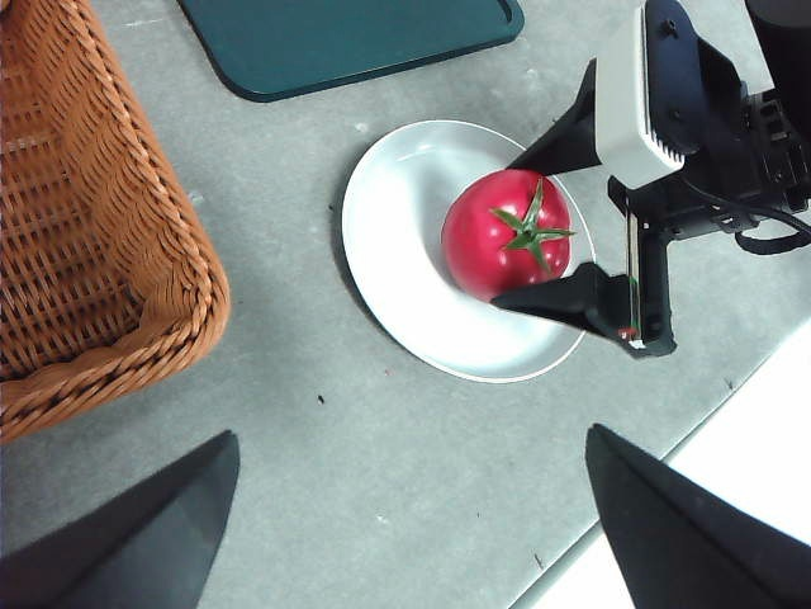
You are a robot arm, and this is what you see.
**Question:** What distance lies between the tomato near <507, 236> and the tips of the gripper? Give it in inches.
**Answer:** About 9.0 inches

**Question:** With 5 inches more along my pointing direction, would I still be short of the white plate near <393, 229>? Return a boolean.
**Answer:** True

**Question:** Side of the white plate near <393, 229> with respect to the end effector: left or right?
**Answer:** Left

